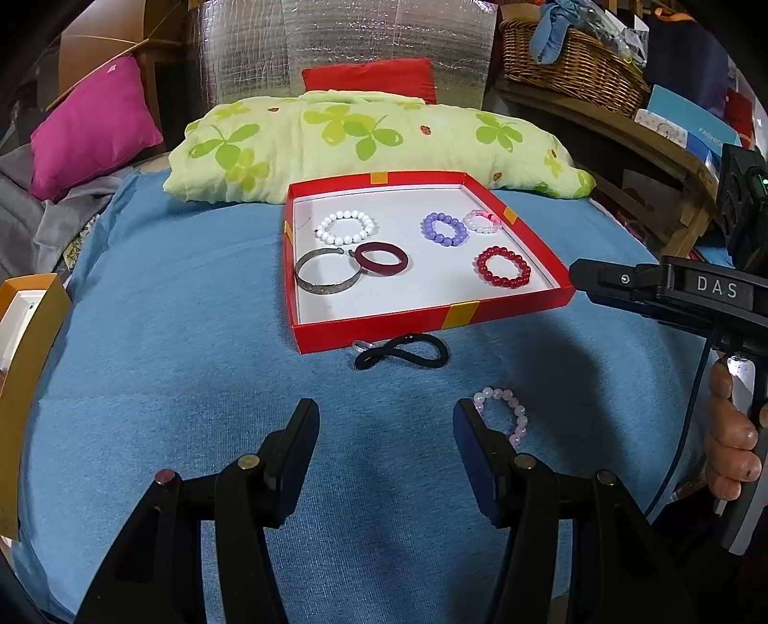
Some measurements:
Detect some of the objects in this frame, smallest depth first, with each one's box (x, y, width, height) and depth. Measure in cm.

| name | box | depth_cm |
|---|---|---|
| white bead bracelet | [473, 386, 55, 61] | 19.3 |
| black cord bracelet | [354, 334, 95, 36] | 21.0 |
| silver metal bangle | [294, 247, 69, 48] | 25.2 |
| red shallow box | [284, 171, 291, 182] | 26.4 |
| dark red bangle | [348, 241, 60, 35] | 27.3 |
| dark red bangle | [476, 246, 55, 42] | 27.3 |
| white bead bracelet | [315, 210, 60, 36] | 30.7 |
| purple bead bracelet | [422, 212, 46, 35] | 31.0 |
| green floral pillow | [165, 92, 430, 112] | 33.1 |

